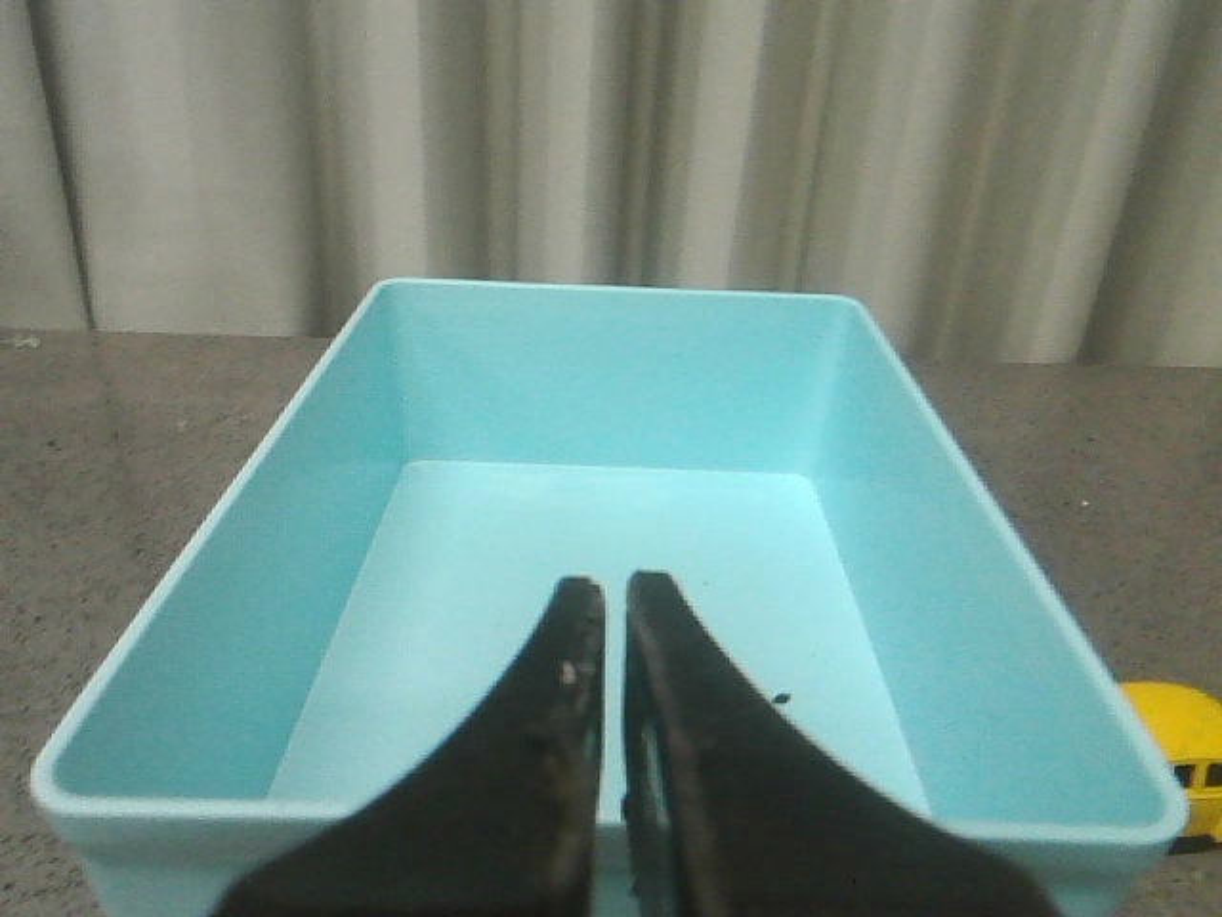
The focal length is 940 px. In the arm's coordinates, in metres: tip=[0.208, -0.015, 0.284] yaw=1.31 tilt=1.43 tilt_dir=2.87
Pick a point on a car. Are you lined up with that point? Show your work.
Car: at (1182, 742)
Spot straight below the gripper: below the picture
Offset right in the picture ≈ 0.202 m
Offset up in the picture ≈ 0.132 m
Picture right, in the arm's axes = (cos(yaw), sin(yaw)) = (cos(1.31), sin(1.31)) = (0.258, 0.966)
Picture up, in the arm's axes = (-sin(yaw), cos(yaw)) = (-0.966, 0.258)
Move = offset right · picture right + offset up · picture up = 0.202 · (0.258, 0.966) + 0.132 · (-0.966, 0.258) = (-0.075, 0.229) m
New position = tip + move = (0.208, -0.015) + (-0.075, 0.229) = (0.133, 0.214) m
Distance to move = √((-0.075)² + 0.229²) = 0.241 m
Lined up (within 0.02 m)? 0.241 ≥ 0.02, so no
